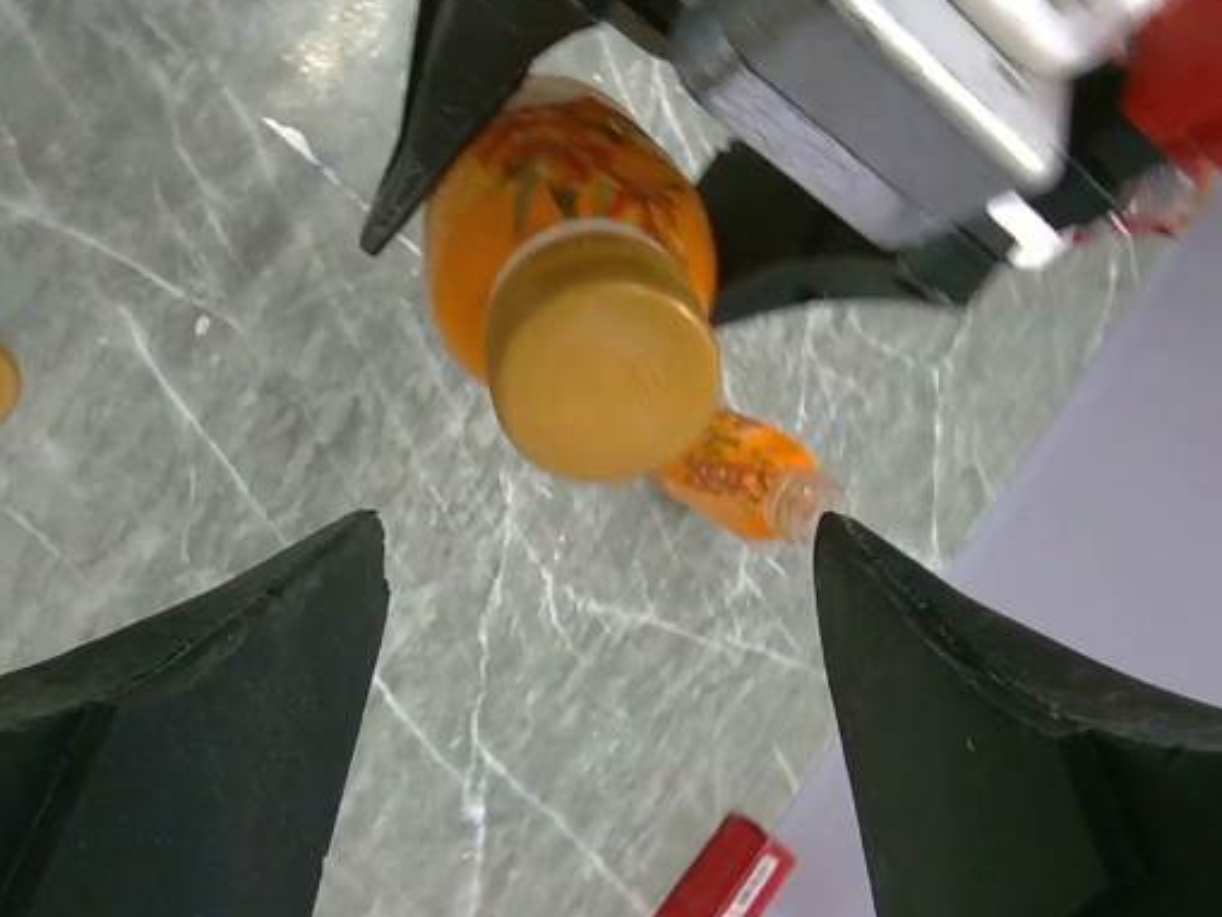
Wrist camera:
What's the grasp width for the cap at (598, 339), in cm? 3.8 centimeters
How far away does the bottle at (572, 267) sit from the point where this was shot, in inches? 6.2 inches
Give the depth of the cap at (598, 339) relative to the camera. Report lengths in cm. 15.4 centimeters
